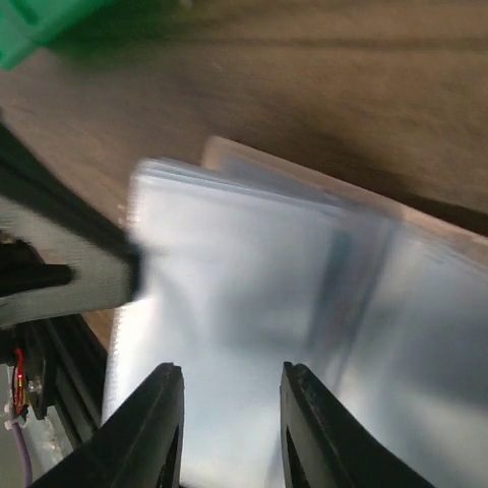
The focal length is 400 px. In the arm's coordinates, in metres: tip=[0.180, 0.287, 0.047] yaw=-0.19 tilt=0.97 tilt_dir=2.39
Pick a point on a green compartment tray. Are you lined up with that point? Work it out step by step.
Green compartment tray: at (9, 29)
Spot straight below the gripper: (321, 362)
Error right in the picture: about -0.221 m
Error up in the picture: about 0.180 m
Picture right, in the arm's axes = (cos(yaw), sin(yaw)) = (cos(-0.19), sin(-0.19)) = (0.982, -0.189)
Picture up, in the arm's axes = (-sin(yaw), cos(yaw)) = (0.189, 0.982)
Move = error right * picture right + error up * picture up = -0.221 * (0.982, -0.189) + 0.180 * (0.189, 0.982) = (-0.183, 0.219) m
Target = tip + move = (0.180, 0.287) + (-0.183, 0.219) = (-0.003, 0.506) m
Length of the move = sqrt((-0.183)^2 + 0.219^2) = 0.285 m
Lined up (within 0.02 m)? 0.285 >= 0.02, so no
